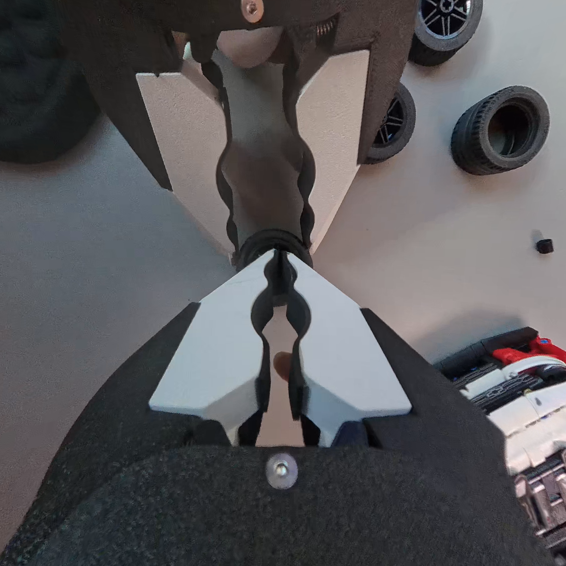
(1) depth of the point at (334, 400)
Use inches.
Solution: 2.6 in, roughly.
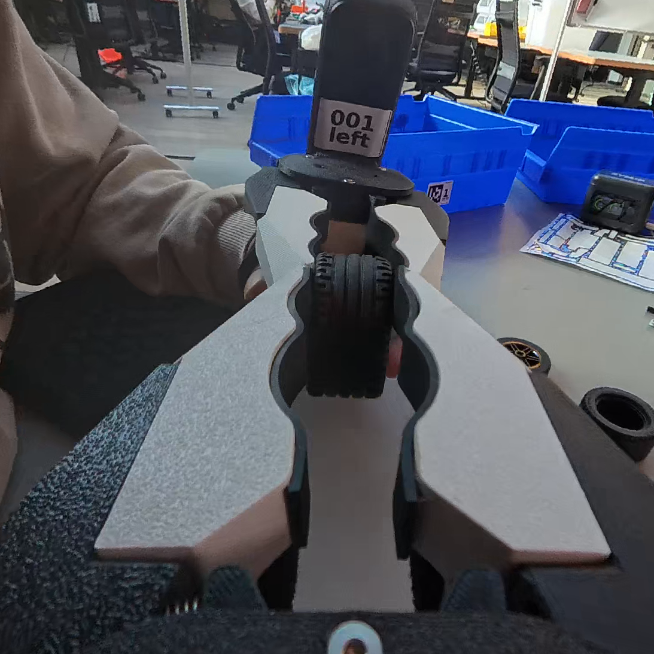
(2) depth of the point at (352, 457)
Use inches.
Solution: 10.4 in, roughly.
